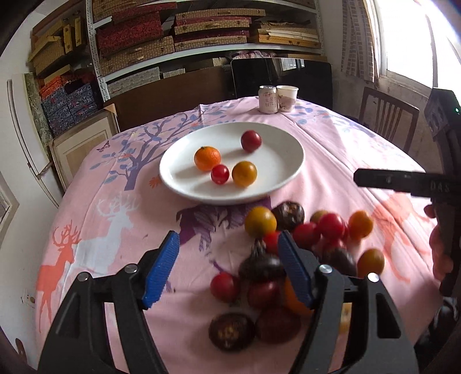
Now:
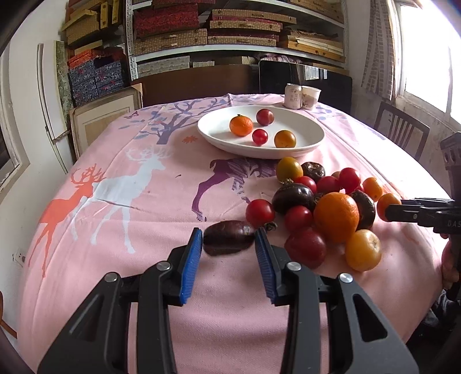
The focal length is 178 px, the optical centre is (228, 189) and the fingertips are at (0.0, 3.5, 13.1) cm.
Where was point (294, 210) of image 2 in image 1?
[259, 288]
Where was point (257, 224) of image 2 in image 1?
[222, 303]
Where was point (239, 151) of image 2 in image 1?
[202, 202]
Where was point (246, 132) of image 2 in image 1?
[212, 166]
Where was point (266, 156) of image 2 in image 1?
[234, 203]
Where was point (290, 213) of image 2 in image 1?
[258, 291]
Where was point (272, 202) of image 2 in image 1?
[238, 273]
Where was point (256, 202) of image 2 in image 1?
[220, 278]
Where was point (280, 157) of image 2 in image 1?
[251, 201]
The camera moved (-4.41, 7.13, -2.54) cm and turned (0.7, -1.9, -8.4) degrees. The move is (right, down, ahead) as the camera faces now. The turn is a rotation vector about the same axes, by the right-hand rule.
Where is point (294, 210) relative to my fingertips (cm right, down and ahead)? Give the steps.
Same point in image 1: (259, 288)
Lens distortion: too large to triangulate
Estimated depth ~ 16.3 cm
Right of the camera ~ 6.4 cm
Down from the camera ~ 2.0 cm
From the fingertips = (right, down, depth) - fingertips = (6.4, 2.0, 16.3) - (0.0, 3.5, 13.1) = (6.4, -1.5, 3.2) cm
Would the fingertips close on that exact spot? no
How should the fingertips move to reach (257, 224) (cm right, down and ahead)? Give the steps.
Same point in image 1: (222, 303)
Lens distortion: too large to triangulate
Estimated depth ~ 16.8 cm
Right of the camera = (x - centre x) * depth / focal length = (257 - 228) * 16.8 / 178 = 2.7 cm
Down from the camera = (y - centre y) * depth / focal length = (224 - 189) * 16.8 / 178 = 3.3 cm
From the fingertips = (right, down, depth) - fingertips = (2.7, 3.3, 16.8) - (0.0, 3.5, 13.1) = (2.7, -0.2, 3.7) cm
Would the fingertips close on that exact spot? no
